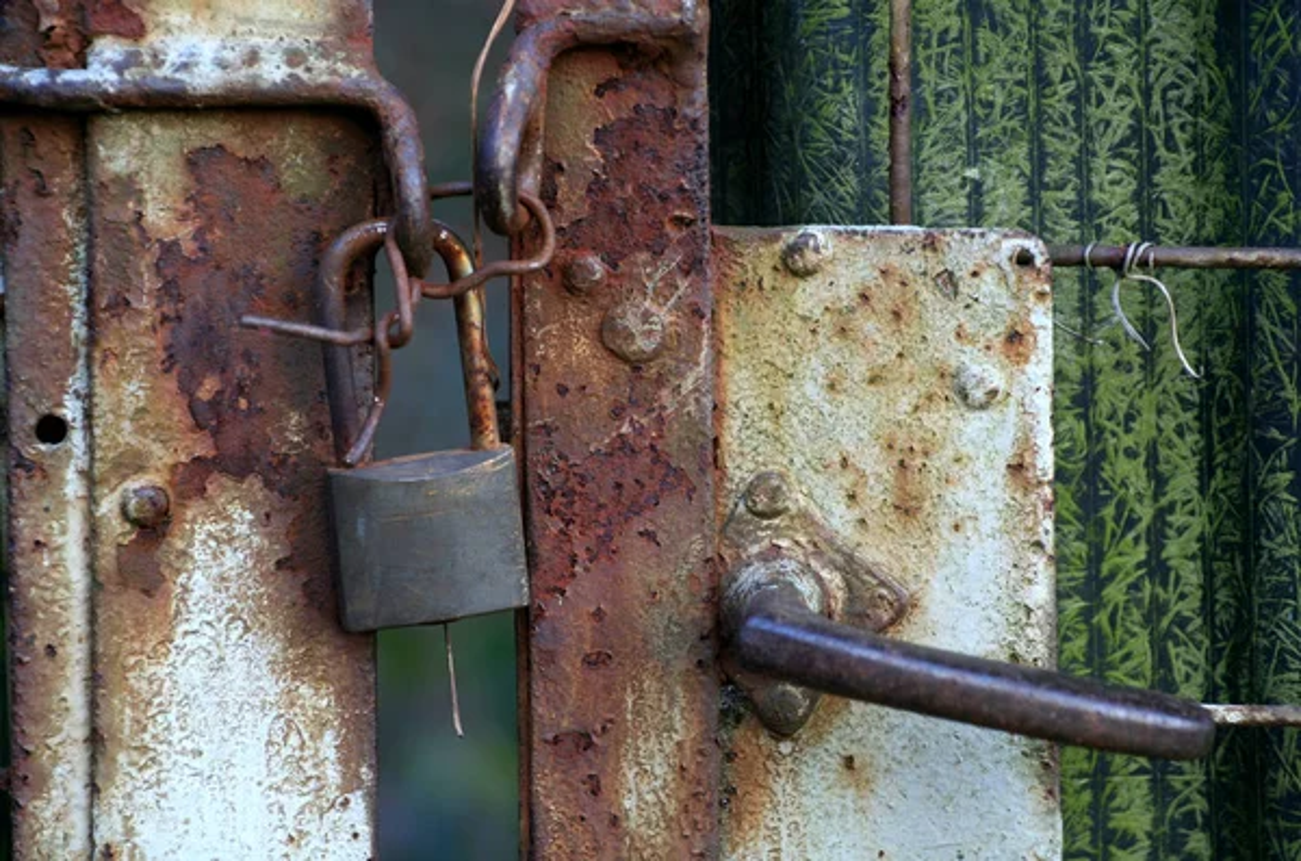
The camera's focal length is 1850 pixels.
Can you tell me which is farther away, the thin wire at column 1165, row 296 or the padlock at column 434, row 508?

thin wire

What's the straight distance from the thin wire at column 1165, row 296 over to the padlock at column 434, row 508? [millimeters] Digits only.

216

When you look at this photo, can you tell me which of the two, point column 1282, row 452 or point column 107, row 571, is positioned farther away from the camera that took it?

point column 1282, row 452

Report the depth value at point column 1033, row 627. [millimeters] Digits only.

467

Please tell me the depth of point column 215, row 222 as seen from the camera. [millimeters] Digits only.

431

